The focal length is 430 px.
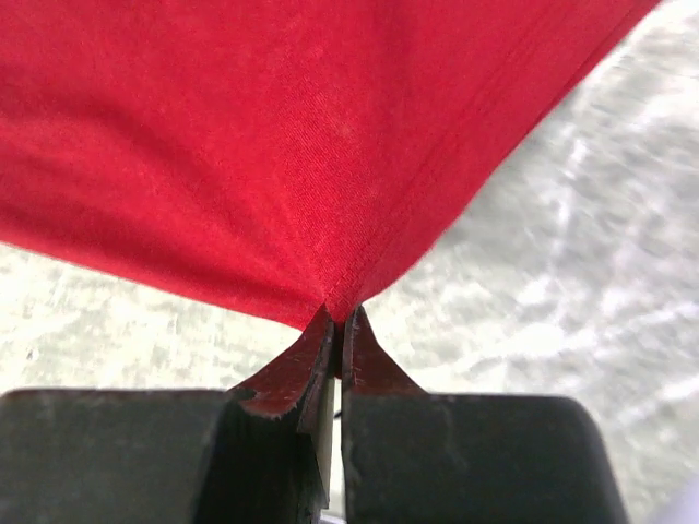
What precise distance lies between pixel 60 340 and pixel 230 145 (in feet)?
0.593

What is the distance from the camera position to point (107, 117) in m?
0.187

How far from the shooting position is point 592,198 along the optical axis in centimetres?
19.7

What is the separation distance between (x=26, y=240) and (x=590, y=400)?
0.320 metres

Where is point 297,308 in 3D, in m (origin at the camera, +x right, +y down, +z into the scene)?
(-0.030, 0.024, 0.217)

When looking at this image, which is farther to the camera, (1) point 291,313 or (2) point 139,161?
(1) point 291,313

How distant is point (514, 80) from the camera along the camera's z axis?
0.173m

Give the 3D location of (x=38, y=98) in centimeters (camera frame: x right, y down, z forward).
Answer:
(-13.9, -7.0, 18.5)

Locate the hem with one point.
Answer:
(341, 301)

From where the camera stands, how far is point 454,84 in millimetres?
174

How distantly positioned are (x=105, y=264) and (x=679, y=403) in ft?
1.070

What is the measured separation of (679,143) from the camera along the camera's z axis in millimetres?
183

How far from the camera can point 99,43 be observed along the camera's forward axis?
0.569 ft

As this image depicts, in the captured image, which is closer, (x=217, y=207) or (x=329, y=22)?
(x=329, y=22)

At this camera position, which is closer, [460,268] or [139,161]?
[139,161]

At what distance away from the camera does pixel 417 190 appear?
0.638 feet

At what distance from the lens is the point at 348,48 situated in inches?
6.65

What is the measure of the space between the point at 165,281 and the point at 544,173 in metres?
0.191
